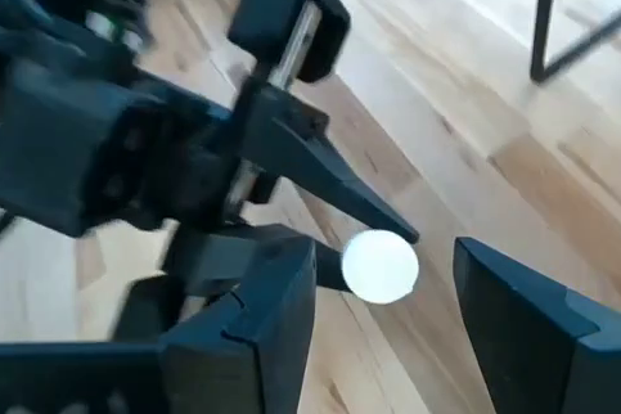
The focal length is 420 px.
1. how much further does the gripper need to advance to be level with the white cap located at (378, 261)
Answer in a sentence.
Moving straight along its axis, the tool tip reaches the level of the white cap located at (378, 261) after 2.9 centimetres.
